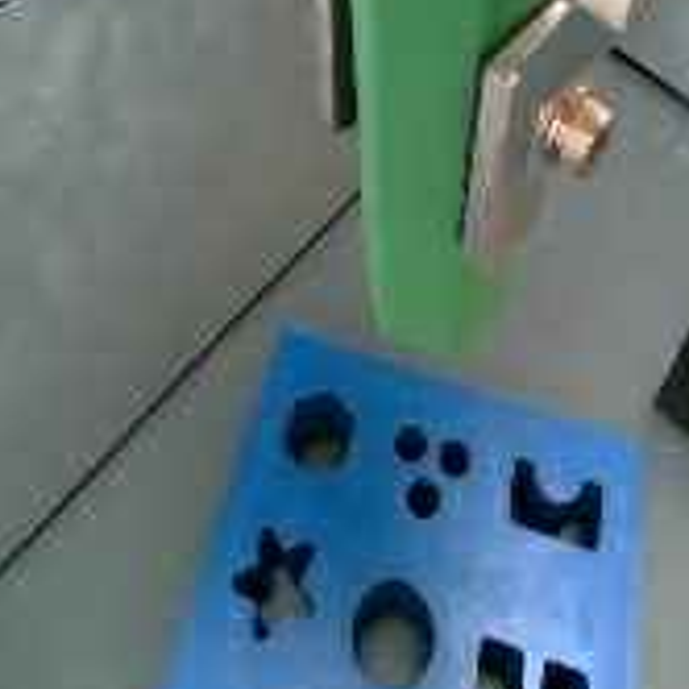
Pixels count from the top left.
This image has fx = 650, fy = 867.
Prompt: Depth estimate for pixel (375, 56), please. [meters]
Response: Its depth is about 0.122 m.

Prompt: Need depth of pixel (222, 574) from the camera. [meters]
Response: 0.358 m from the camera.

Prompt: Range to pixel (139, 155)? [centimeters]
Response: 43.3 cm or so.

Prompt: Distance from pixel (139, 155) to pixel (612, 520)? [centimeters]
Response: 33.9 cm

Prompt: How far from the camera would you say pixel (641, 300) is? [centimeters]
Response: Somewhere near 47.5 cm.

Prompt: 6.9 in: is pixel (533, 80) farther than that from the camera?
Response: nope

